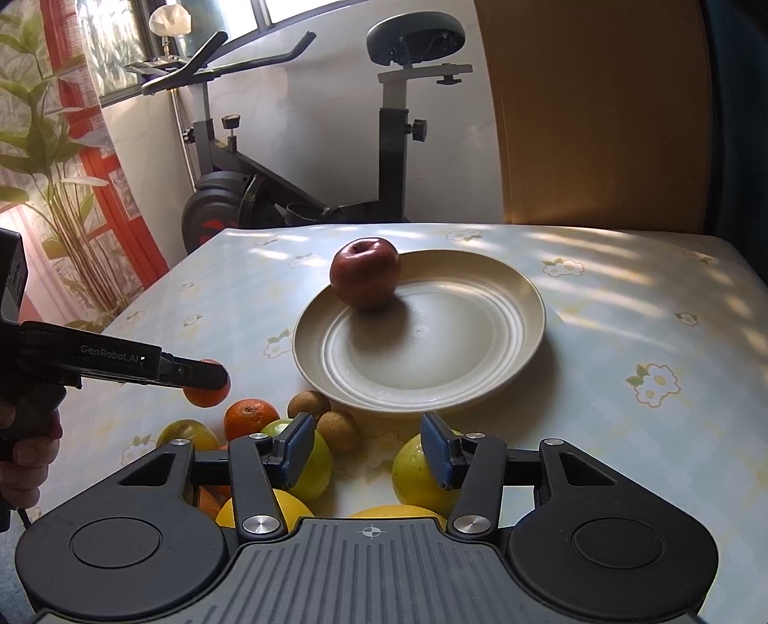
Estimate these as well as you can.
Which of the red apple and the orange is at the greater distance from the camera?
the red apple
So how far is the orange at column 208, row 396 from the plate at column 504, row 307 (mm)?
about 240 mm
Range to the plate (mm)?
about 283 mm
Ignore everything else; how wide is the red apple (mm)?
about 60 mm
